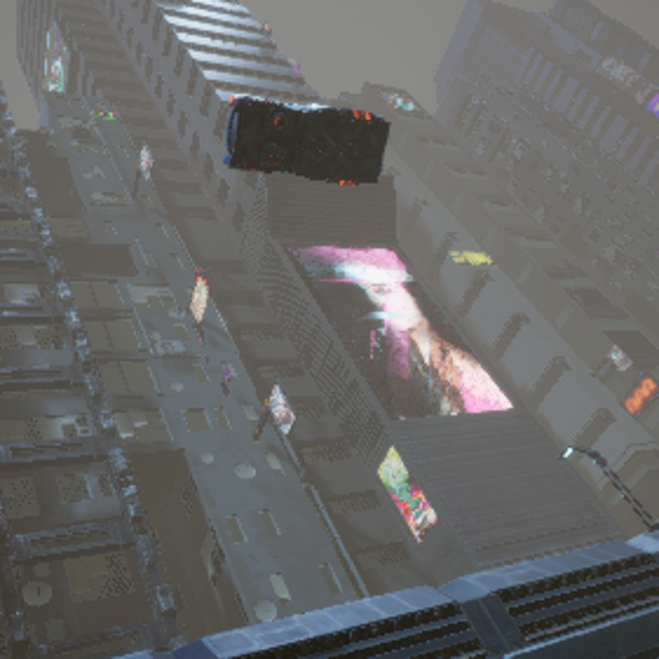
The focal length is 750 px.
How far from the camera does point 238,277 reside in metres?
45.9

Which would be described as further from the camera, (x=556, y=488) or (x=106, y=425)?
(x=556, y=488)

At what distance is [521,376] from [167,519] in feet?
132

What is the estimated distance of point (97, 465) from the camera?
2925cm

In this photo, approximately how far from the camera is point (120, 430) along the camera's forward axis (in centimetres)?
3123

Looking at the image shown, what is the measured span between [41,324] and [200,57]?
27671mm

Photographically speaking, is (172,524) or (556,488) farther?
(556,488)

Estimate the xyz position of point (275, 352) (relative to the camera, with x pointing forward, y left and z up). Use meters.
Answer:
(41.34, 3.00, -1.46)

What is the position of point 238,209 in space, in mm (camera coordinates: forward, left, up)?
(48508, 5829, 7308)

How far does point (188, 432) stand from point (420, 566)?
39.2 feet

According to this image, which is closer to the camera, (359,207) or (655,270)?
(359,207)

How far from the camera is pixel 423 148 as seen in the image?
8207 centimetres

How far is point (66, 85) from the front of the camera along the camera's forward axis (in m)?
66.7

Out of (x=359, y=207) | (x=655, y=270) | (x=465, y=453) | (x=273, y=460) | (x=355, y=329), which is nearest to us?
(x=273, y=460)

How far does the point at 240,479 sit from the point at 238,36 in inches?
1635

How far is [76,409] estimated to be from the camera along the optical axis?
3122 centimetres

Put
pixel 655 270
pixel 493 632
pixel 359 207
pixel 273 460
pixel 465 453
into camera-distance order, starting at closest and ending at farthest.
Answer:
pixel 493 632, pixel 273 460, pixel 465 453, pixel 359 207, pixel 655 270

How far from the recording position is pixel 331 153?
1970 cm

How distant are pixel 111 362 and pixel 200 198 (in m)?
20.4

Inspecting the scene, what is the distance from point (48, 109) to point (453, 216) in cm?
4106

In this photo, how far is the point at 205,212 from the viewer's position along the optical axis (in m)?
51.4

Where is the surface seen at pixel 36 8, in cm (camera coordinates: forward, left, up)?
(7897, 2954, 3176)

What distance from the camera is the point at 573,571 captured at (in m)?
16.2
